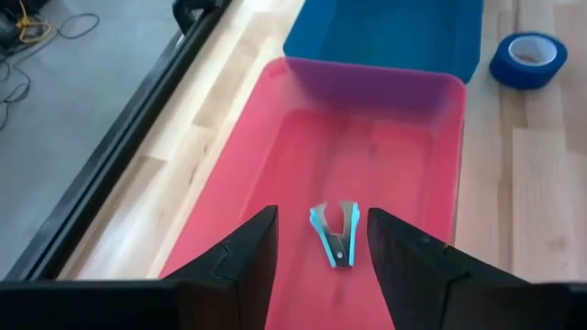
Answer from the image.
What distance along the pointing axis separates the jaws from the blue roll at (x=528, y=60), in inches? 9 in ahead.
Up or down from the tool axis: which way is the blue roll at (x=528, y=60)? You'd move up.
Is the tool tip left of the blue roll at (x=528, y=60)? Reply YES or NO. YES
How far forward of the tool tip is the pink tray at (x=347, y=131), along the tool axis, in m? Close to 0.22 m.
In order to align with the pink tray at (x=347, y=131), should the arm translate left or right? Right for the pink tray at (x=347, y=131).
